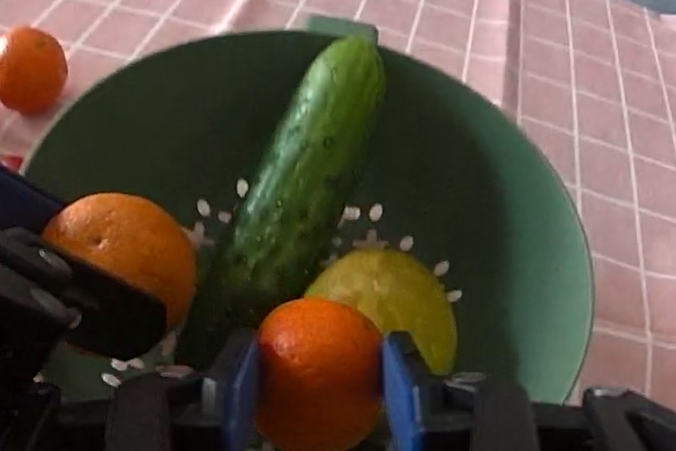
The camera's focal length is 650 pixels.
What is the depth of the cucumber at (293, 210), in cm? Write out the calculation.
Real span ≈ 3.5 cm
Edge pixels: (250, 189), (334, 231)
Span in pixels = √((334 - 250)² + (231 - 189)²) = 94 px
Depth = focal length · real span / span in pixels = 650 · 3.5 / 94 = 24.2 cm
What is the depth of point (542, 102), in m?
0.396
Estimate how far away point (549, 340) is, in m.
0.212
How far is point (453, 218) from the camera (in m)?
0.276
